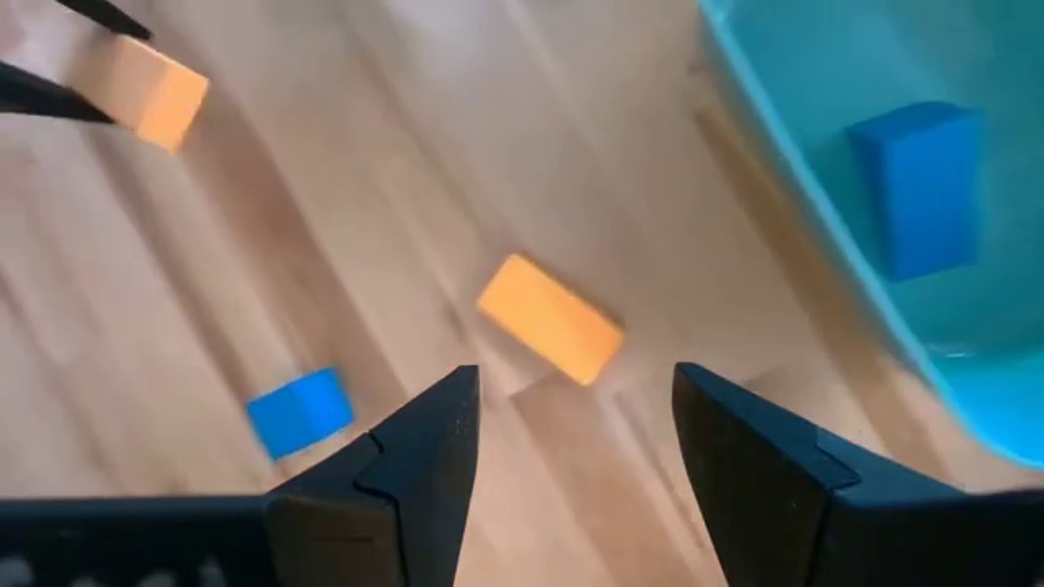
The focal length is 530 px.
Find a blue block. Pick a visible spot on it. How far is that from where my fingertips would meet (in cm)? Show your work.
Where the fingertips would meet: at (581, 385), depth ≈ 10.9 cm
Blue block: at (922, 185), depth ≈ 19.5 cm
Forward = object depth − fingertip depth = 19.5 − 10.9 = 8.6 cm
Right of the fingertips ≈ 13.6 cm
Down from the fingertips ≈ -6.0 cm
Total distance = √(forward² + right² + down²) = √(8.6² + 13.6² + (-6.0)²) = 17.2 cm
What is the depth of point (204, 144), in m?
0.266
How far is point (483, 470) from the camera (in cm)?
26.0
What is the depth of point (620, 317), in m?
0.242
